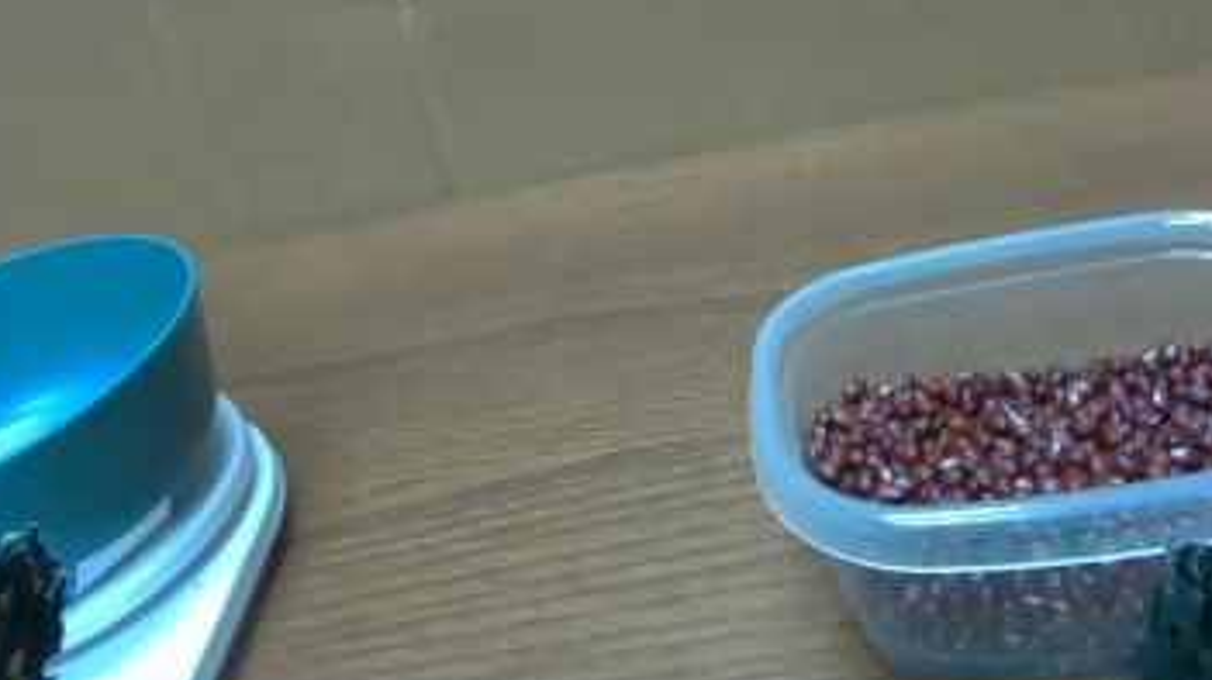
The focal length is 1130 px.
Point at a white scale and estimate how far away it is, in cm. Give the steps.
Position in the image: (170, 585)
Opposite edges: (78, 587), (227, 651)
Size in pixels = √((227 - 78)² + (651 - 587)²) = 162 px
Real size ≈ 5.0 cm
Depth = focal length · real size / size in pixels = 1130 · 5.0 / 162 = 34.9 cm
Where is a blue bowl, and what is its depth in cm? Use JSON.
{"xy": [1, 412], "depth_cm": 43.4}
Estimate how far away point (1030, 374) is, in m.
0.333
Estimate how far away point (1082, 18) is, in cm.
57.8
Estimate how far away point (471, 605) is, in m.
0.358
